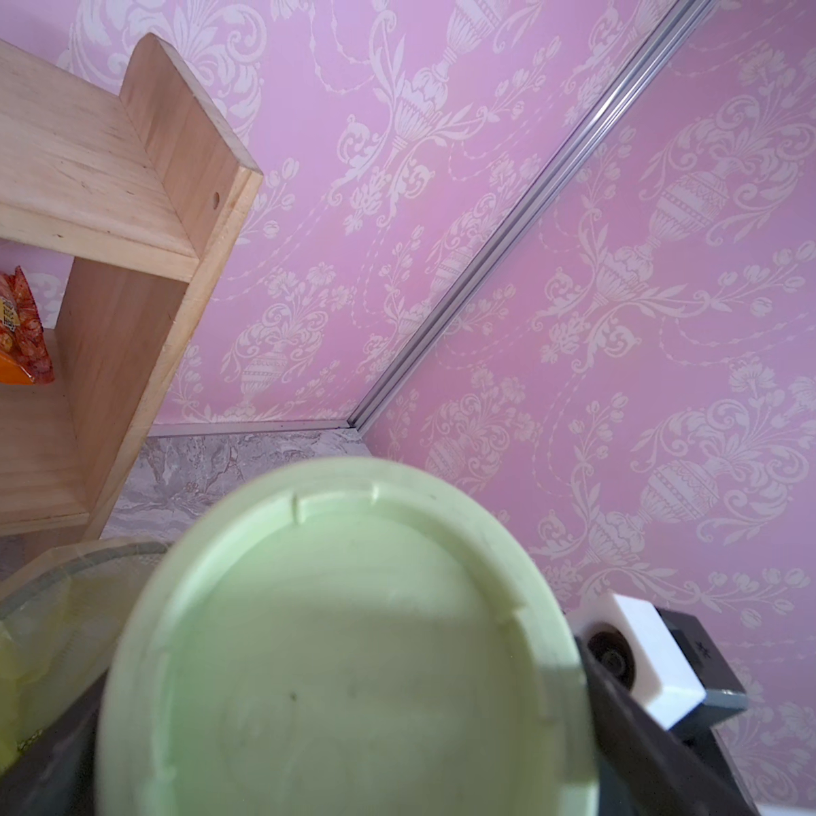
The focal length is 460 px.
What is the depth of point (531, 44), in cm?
59.4
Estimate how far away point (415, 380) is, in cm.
99.4
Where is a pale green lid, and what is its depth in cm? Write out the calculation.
Location: (345, 664)
Opposite edges: (122, 636), (570, 636)
Size in pixels = 570 - 122 = 448 px
Physical size ≈ 7.4 cm
Depth = focal length · physical size / size in pixels = 460 · 7.4 / 448 = 7.6 cm
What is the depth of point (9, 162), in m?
0.201
